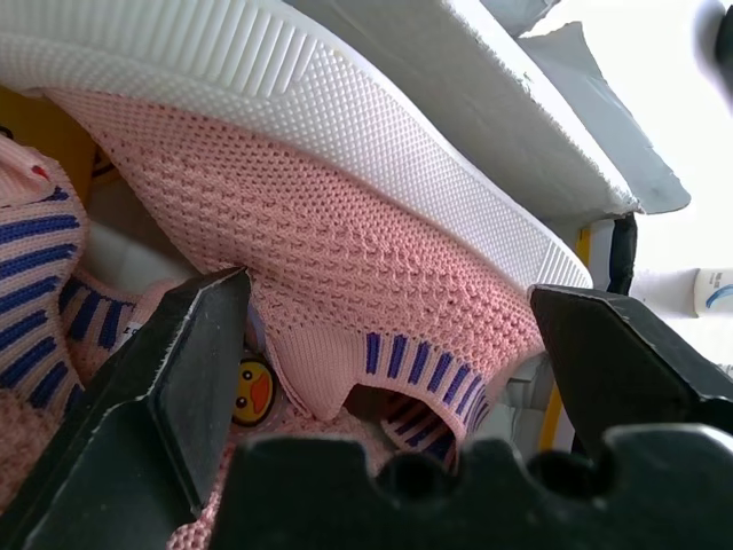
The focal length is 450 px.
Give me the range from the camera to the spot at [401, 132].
3.6 inches
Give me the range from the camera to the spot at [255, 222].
3.7 inches
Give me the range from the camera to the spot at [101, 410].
2.2 inches
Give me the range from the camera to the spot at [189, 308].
2.8 inches
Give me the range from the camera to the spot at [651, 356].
2.5 inches
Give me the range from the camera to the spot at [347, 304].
4.1 inches
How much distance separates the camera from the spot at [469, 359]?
4.2 inches
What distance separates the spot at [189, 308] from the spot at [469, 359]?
2.6 inches
